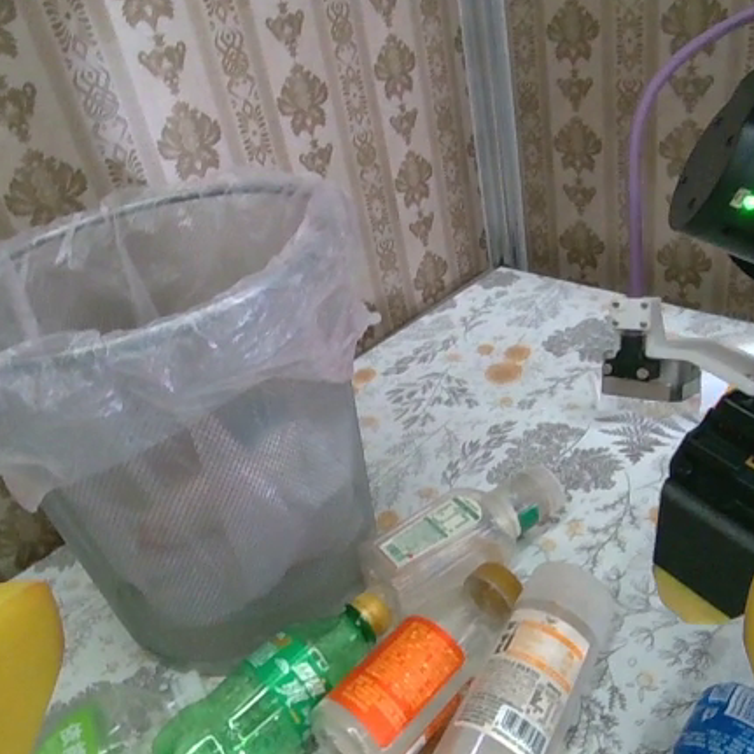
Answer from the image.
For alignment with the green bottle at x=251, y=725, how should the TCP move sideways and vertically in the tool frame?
Left 7.9 cm and down 28.9 cm.

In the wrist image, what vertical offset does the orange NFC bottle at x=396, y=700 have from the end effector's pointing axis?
Down 26.4 cm.

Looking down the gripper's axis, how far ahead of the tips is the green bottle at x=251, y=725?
About 19.0 cm.

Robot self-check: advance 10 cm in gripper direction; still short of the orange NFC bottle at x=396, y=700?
Yes.

